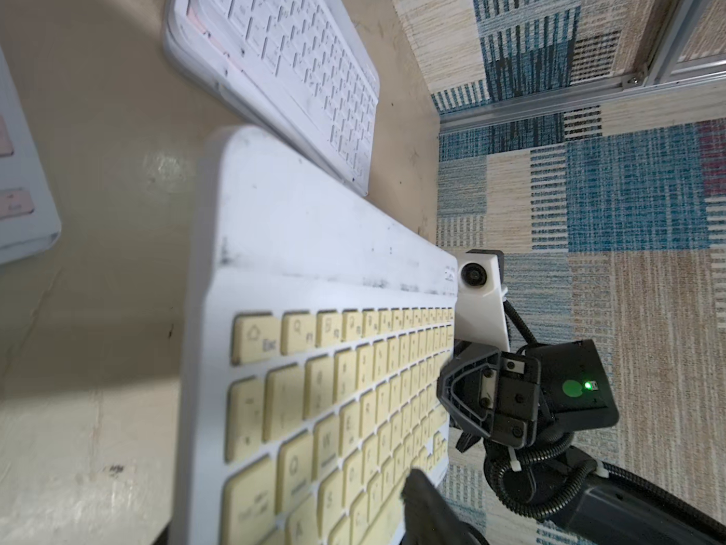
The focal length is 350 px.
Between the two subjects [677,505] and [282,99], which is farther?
[677,505]

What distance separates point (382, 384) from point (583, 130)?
0.778 m

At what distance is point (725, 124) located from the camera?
2.122 ft

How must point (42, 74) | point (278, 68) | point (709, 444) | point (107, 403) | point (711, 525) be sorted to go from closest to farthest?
1. point (42, 74)
2. point (107, 403)
3. point (278, 68)
4. point (711, 525)
5. point (709, 444)

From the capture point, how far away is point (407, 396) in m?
0.169

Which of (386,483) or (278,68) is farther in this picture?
(278,68)

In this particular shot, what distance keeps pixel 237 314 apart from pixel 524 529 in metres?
0.792

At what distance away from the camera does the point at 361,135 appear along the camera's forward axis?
363 millimetres

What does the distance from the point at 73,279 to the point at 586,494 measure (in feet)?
1.403

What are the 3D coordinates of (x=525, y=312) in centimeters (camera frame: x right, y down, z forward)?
(30.5, 7.0, 71.2)

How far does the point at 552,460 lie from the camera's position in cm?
35.1

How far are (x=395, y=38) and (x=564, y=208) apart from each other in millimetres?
442

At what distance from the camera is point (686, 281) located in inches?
24.87

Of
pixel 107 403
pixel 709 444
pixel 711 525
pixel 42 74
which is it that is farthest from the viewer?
pixel 709 444

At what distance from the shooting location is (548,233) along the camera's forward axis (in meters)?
0.719

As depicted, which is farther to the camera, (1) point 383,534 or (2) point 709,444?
(2) point 709,444

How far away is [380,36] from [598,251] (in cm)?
52.5

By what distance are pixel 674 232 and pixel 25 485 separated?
0.847 metres

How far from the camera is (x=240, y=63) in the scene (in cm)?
20.6

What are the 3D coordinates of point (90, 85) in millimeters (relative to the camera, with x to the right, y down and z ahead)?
(-123, -79, 140)

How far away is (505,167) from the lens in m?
0.761

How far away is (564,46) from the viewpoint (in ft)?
2.130

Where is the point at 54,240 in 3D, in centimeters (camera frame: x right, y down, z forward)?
(-13.0, -1.2, 13.1)
